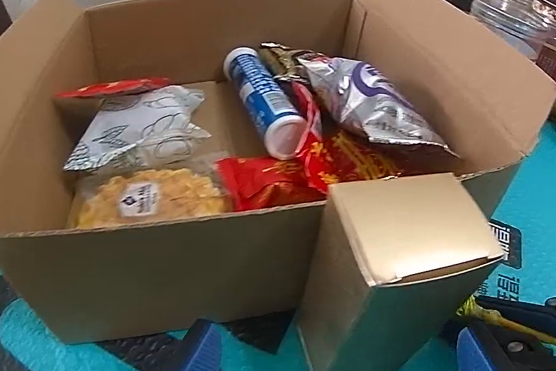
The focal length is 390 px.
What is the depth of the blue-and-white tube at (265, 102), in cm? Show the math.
Real size: about 2.7 cm
Edge pixels: (247, 112), (285, 92)
Apparent size = sqrt((285 - 247)^2 + (112 - 92)^2) = 43 px
Depth = focal length * real size / apparent size = 390 * 2.7 / 43 = 24.5 cm
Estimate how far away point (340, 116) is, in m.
0.221
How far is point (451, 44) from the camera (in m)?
0.209
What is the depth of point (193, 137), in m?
0.212
